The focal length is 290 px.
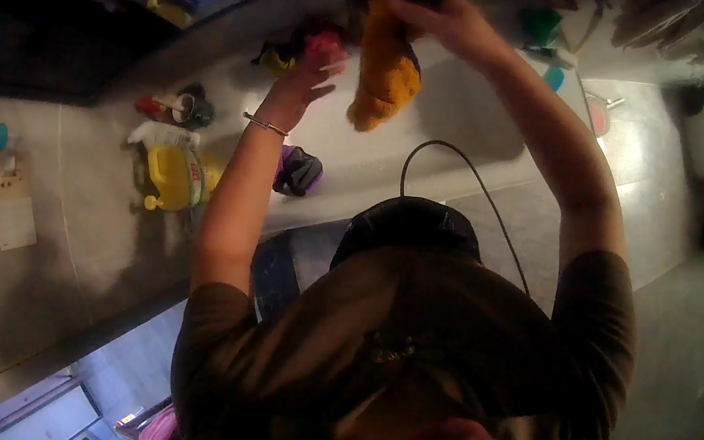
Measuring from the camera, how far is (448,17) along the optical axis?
0.198m

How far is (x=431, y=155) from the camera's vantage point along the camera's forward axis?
681mm

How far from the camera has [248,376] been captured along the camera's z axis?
0.624 feet

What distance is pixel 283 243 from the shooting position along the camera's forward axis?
148.3cm

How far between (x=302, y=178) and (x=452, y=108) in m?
0.441

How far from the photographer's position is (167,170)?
0.509 meters

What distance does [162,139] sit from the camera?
0.553 meters

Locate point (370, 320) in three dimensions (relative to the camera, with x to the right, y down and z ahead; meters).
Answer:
(0.018, 0.093, 0.253)

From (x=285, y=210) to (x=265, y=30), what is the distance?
44.5cm

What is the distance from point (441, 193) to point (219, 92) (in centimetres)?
64.1

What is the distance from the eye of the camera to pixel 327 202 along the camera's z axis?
682 millimetres

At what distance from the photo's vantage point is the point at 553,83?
521mm

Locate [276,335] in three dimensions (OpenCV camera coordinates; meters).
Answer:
(-0.066, 0.103, 0.234)

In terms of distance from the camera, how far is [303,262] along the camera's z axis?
1479mm

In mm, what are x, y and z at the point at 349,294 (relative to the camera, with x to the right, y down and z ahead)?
(-2, 74, 279)
